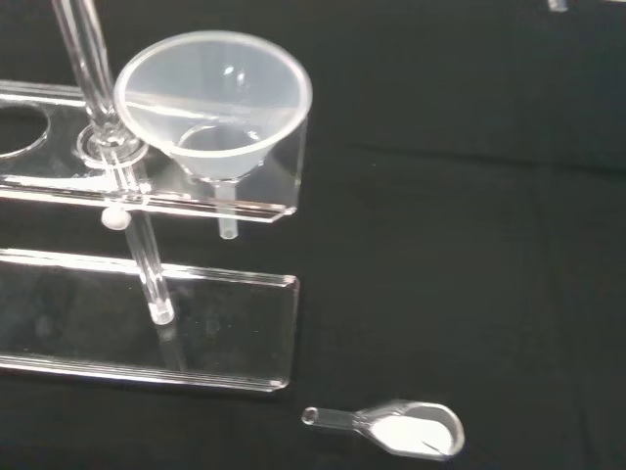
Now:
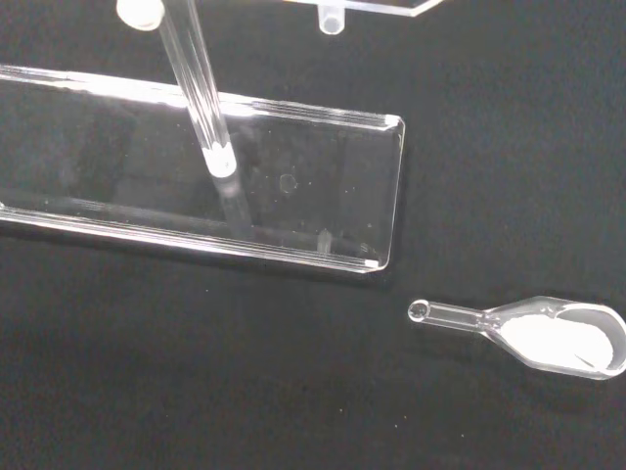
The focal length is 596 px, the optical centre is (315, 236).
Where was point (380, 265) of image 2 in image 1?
[282, 384]
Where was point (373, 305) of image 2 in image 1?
[277, 414]
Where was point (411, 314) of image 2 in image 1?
[304, 419]
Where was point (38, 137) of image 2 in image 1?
[20, 301]
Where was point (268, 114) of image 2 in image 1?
[198, 277]
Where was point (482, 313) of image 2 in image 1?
[355, 415]
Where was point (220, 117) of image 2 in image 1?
[163, 280]
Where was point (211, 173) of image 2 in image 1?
[154, 322]
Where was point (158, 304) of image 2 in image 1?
[111, 424]
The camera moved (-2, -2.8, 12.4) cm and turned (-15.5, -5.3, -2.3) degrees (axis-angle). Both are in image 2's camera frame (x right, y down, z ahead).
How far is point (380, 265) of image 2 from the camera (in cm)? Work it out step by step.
In image 1: (282, 384)
Lens distortion: small
Corrected for the turn = (282, 384) rotated by (15.5, 5.3, 2.3) degrees = (335, 219)
Disparity in y = 219 − 265 = -46 px
Pixels from centre = 219 − 236 = -17 px
Depth = (focal length × move down − pixels from centre × move ahead) ÷ disparity = (596 × (-2.8) − (-17) × 12.4) ÷ (-46) = (-1668.8 − (-210.8)) ÷ (-46) = -1458 ÷ (-46) = 31.7 cm
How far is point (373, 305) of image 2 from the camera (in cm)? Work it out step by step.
In image 1: (277, 414)
Lens distortion: small
Corrected for the turn = (277, 414) rotated by (15.5, 5.3, 2.3) degrees = (329, 247)
Disparity in y = 247 − 305 = -58 px
Pixels from centre = 247 − 236 = 11 px
Depth = (focal length × move down − pixels from centre × move ahead) ÷ disparity = (596 × (-2.8) − 11 × 12.4) ÷ (-58) = (-1668.8 − 136.4) ÷ (-58) = -1805.2 ÷ (-58) = 31.1 cm
